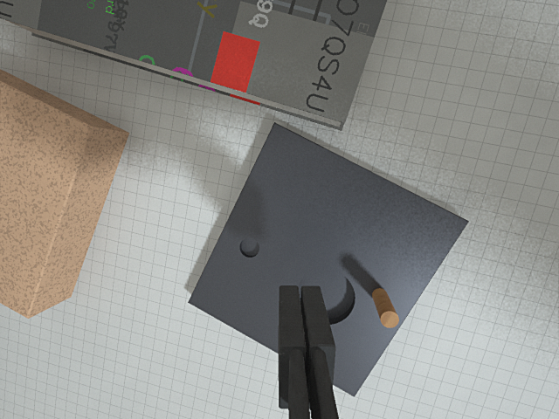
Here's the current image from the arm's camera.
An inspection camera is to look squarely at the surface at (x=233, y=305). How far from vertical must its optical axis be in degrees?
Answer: 0
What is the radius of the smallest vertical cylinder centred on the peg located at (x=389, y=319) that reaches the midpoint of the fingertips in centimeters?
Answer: 4.2
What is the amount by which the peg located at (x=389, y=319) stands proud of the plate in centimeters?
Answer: 2.8
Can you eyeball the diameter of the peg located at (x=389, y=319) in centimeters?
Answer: 0.8
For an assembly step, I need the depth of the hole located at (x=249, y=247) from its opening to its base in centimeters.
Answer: 0.4
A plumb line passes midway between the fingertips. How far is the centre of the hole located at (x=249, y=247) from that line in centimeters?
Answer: 3.6
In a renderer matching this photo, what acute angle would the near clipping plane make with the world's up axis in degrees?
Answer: 78
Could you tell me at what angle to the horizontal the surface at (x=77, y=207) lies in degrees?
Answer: 90
